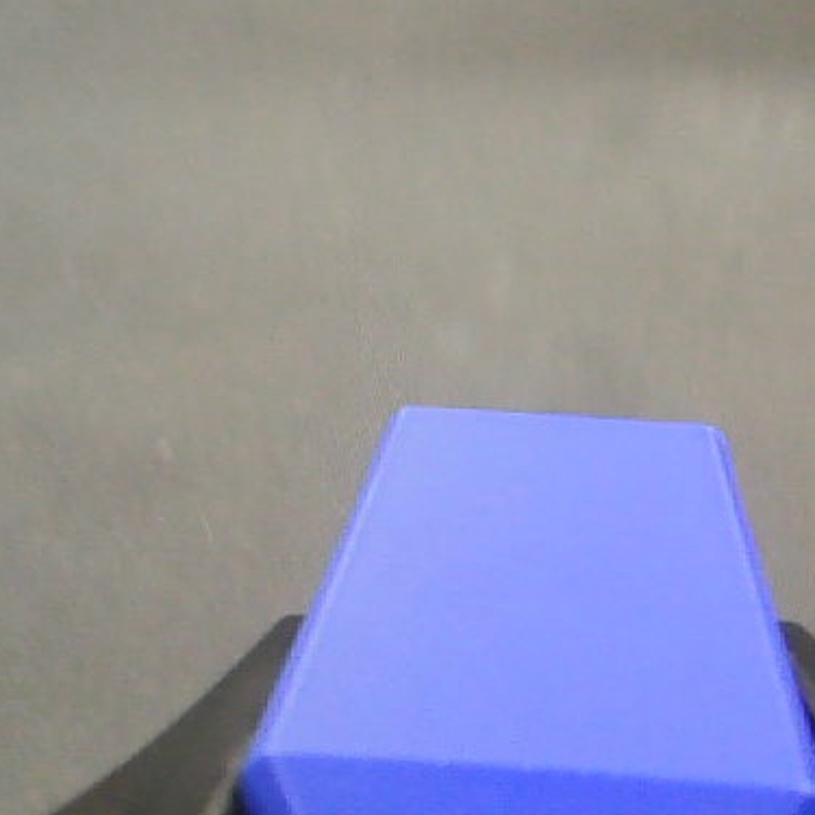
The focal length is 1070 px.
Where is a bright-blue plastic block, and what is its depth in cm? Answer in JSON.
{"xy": [533, 768], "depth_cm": 8.4}
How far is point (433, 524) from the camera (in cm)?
11.8
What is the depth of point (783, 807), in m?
0.083
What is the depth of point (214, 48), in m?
0.594
